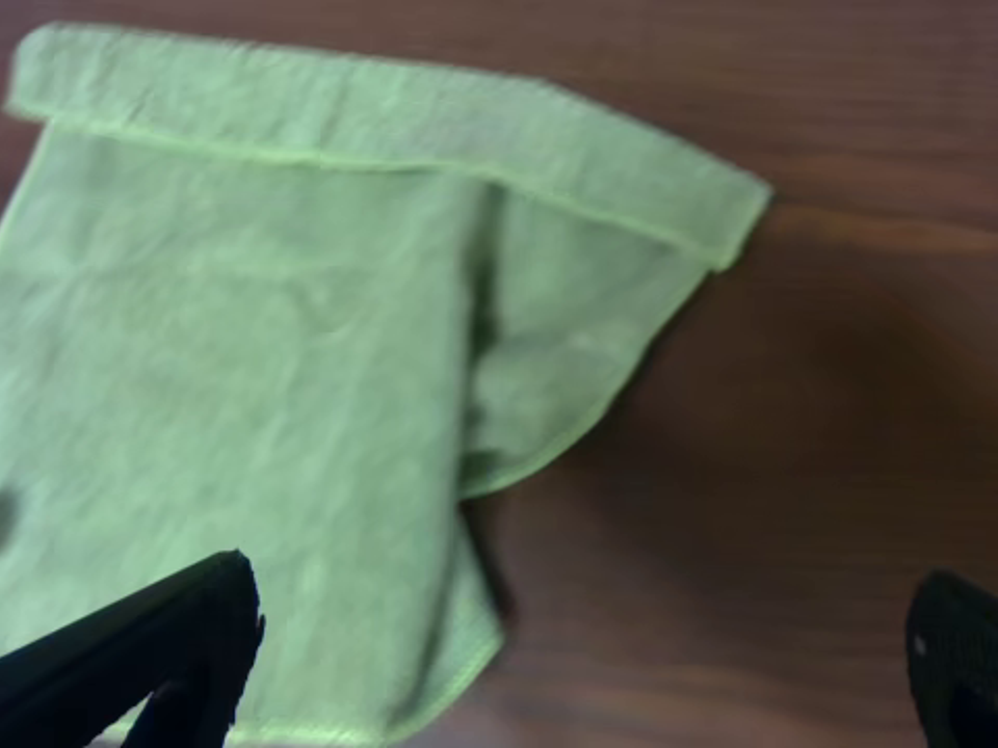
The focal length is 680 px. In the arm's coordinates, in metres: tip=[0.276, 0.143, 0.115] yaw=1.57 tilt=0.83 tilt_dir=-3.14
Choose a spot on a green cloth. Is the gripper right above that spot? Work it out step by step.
Green cloth: at (348, 260)
Spot straight below the gripper: (581, 641)
Error right in the picture ≈ -0.087 m
Error up in the picture ≈ 0.130 m
Picture right, in the arm's axes = (cos(yaw), sin(yaw)) = (cos(1.57), sin(1.57)) = (0.001, 1.000)
Picture up, in the arm's axes = (-sin(yaw), cos(yaw)) = (-1.000, 0.001)
Move = error right × picture right + error up × picture up = -0.087 × (0.001, 1.000) + 0.130 × (-1.000, 0.001) = (-0.130, -0.087) m
New position = tip + move = (0.276, 0.143) + (-0.130, -0.087) = (0.146, 0.056) m
Distance to move = √((-0.130)² + (-0.087)²) = 0.156 m
Lined up (within 0.02 m)? 0.156 ≥ 0.02, so no
